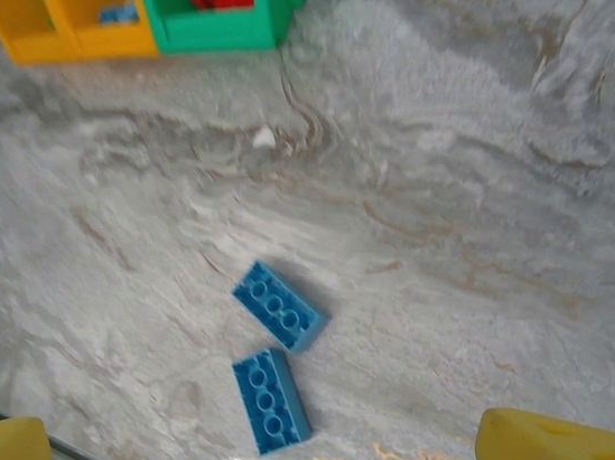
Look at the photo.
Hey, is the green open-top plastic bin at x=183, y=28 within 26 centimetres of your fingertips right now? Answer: no
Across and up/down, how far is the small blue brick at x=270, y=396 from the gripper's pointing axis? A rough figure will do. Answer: Move the gripper 0.01 metres right and 0.13 metres down.
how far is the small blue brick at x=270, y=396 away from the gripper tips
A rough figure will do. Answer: Distance is 0.21 metres.
